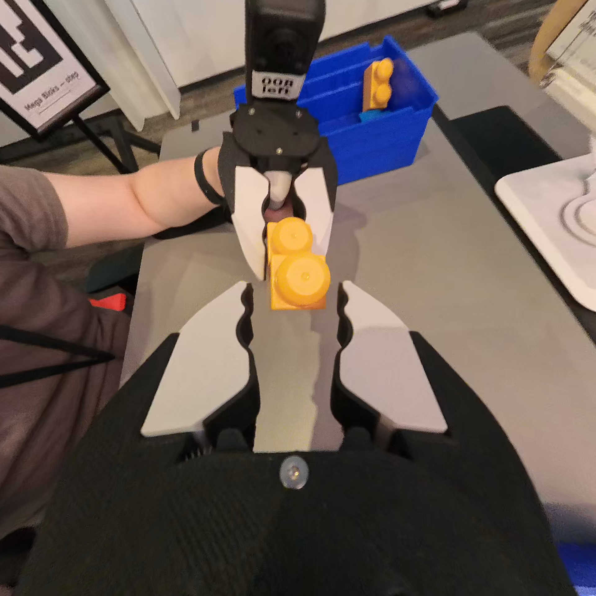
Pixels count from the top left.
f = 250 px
Distance of pixel <553, 228> from the lens? A rough figure will do. Write numbers in words. -> thirty-two centimetres
i need the depth for pixel <69, 230>
A rough figure will do. Write numbers in words. -> thirty-six centimetres
How far from the camera would you say pixel <239, 49> is? A rough figure will do. Write numbers in words. -> two hundred fourteen centimetres
Is the separation between pixel <302, 116> and the camera under 40 centimetres? Return a boolean. -> true
Depth to pixel <589, 286>, please. A rough figure will do. Write numbers in words. -> twenty-eight centimetres
Tell me the distance from the viewpoint to pixel <44, 209>. A rough figure will do. Write numbers in words. -> thirty-three centimetres
how far away is pixel <15, 272> from the camera in this shot
A rough figure will do. Write numbers in words. -> thirty-three centimetres
How much distance lies between pixel <553, 228> and pixel <44, 209>, point to point? A rough figure will do. Write numbers in words. -> sixty-seven centimetres
